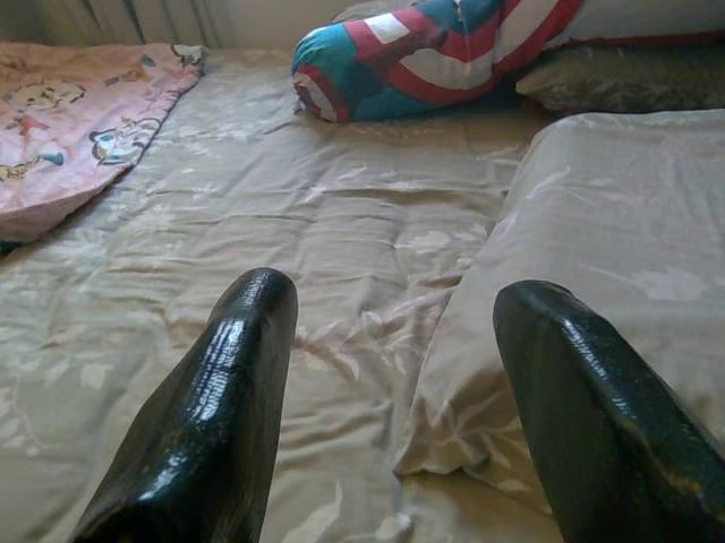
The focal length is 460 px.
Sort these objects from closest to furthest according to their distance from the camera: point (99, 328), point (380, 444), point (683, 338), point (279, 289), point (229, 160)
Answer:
point (279, 289), point (683, 338), point (380, 444), point (99, 328), point (229, 160)

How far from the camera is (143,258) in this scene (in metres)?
0.628

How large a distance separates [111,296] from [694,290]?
627 millimetres

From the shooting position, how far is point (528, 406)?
9.2 centimetres

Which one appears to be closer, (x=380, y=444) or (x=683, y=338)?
(x=683, y=338)

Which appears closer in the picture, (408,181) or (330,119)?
(408,181)

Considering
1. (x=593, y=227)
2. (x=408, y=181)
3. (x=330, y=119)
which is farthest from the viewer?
(x=330, y=119)

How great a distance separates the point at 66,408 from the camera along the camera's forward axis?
43.8 centimetres

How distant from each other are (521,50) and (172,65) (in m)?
0.869

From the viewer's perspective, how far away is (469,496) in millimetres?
362

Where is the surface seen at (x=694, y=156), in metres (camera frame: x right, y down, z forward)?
(0.423, -0.146, 0.559)

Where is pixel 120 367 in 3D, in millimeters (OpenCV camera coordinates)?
(-253, 101, 479)

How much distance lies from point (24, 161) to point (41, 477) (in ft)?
2.149

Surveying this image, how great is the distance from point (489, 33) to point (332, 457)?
30.62 inches

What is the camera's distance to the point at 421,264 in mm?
605

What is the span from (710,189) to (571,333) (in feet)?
1.879

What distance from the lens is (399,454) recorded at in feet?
1.283

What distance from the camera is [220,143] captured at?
896 millimetres

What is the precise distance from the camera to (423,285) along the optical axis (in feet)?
1.859

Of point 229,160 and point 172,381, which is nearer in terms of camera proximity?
point 172,381

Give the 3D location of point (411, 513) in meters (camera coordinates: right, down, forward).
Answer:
(0.041, 0.191, 0.356)

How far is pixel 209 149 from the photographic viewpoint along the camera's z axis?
877mm

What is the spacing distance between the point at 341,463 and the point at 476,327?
6.55 inches
